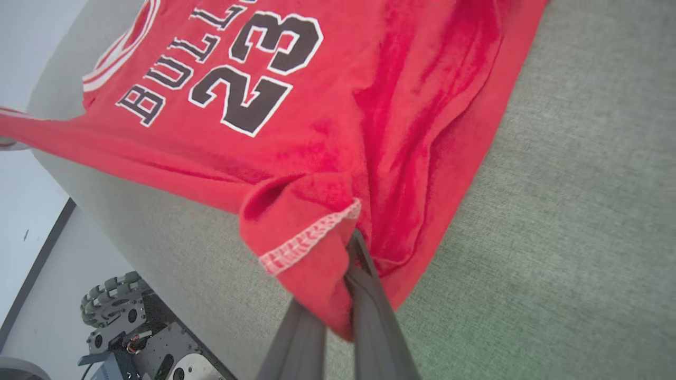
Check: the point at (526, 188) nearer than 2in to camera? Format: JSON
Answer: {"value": false}
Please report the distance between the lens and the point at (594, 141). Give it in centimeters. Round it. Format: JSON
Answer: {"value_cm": 11}
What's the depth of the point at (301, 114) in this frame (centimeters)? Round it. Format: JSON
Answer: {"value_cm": 15}
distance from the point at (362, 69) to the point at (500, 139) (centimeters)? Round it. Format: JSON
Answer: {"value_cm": 8}
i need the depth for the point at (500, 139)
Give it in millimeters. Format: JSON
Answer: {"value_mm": 120}
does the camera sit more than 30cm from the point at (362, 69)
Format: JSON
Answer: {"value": false}
